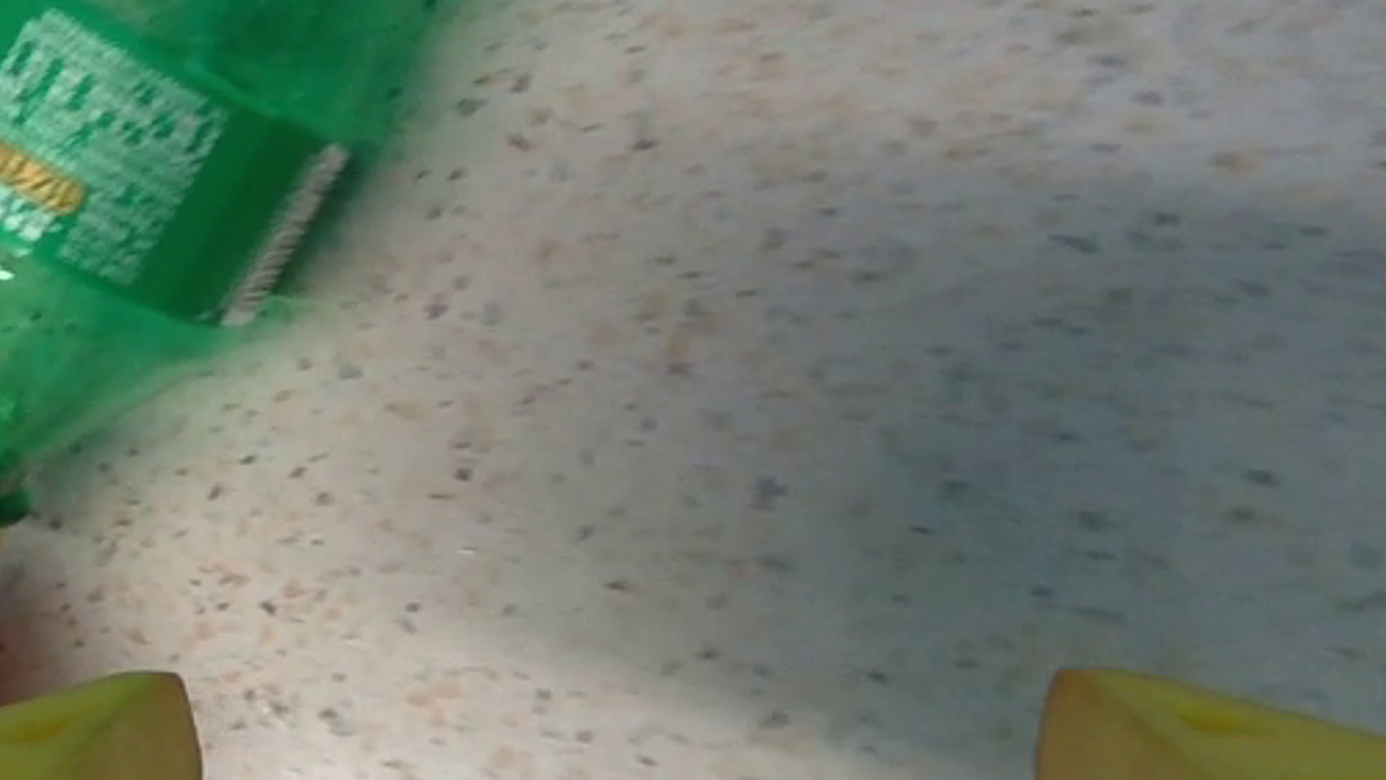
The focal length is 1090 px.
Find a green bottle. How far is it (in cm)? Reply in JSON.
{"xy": [161, 40], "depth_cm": 13.9}
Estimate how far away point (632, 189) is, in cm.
17.0
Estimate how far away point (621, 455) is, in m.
0.16
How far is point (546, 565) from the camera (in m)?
0.17
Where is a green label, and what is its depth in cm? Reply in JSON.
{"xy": [26, 109], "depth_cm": 13.4}
